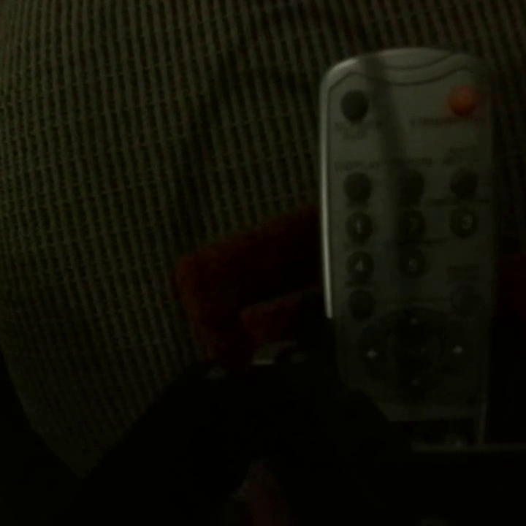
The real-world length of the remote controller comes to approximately 101 mm.
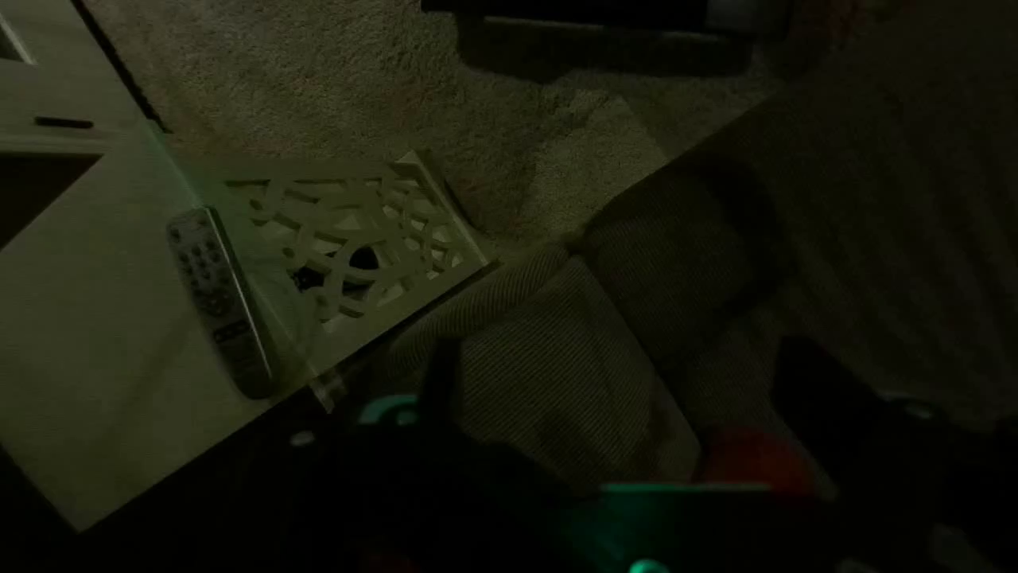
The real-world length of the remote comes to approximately 164 mm.
